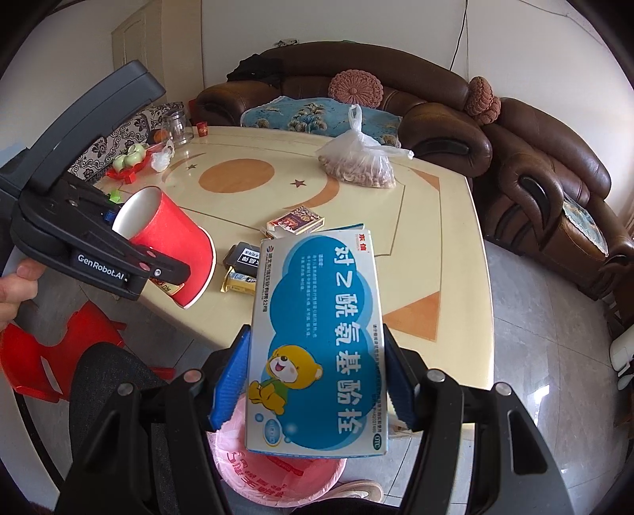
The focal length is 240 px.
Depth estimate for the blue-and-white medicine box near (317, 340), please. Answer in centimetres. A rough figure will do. The depth is 10 cm.
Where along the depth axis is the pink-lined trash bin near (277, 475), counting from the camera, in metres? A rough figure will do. Somewhere near 0.43 m.
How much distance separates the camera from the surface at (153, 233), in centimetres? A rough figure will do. 13 cm, roughly.
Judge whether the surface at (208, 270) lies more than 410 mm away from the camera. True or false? False.
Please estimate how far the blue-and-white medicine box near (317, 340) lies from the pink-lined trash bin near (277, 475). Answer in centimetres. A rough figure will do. I'd say 59 cm.
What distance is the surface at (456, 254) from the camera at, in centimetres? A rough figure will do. It's 43 cm away.
